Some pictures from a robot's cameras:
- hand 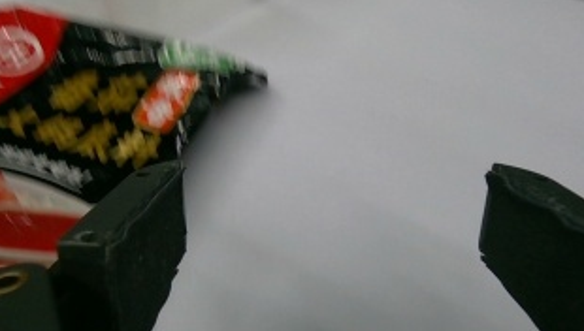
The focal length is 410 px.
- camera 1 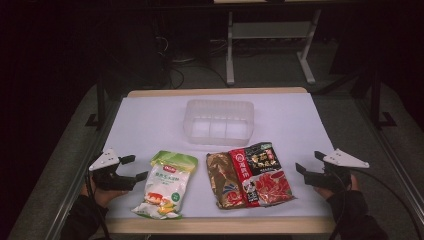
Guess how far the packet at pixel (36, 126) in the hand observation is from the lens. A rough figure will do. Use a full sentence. The camera sees the packet at pixel (36, 126) in the hand observation at a depth of 7 in.
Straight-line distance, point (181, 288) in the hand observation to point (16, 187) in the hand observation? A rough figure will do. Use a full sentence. The straight-line distance between point (181, 288) in the hand observation and point (16, 187) in the hand observation is 3 in.
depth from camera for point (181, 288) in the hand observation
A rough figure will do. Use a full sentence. From the lens, point (181, 288) in the hand observation is about 6 in away.
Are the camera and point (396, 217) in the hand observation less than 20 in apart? yes
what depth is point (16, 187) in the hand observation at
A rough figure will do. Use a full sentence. Point (16, 187) in the hand observation has a depth from the camera of 6 in.
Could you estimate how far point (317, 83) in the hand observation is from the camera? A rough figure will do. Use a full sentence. The distance from the camera to point (317, 83) in the hand observation is 9 in.
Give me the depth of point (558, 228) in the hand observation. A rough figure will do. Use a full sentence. Looking through the camera, point (558, 228) in the hand observation is about 3 in away.
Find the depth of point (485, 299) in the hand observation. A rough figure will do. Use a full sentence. The camera is separated from point (485, 299) in the hand observation by 6 in.
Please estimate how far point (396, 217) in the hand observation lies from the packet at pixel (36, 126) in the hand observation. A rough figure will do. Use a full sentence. Taking depth into account, point (396, 217) in the hand observation and the packet at pixel (36, 126) in the hand observation are 6 in apart.
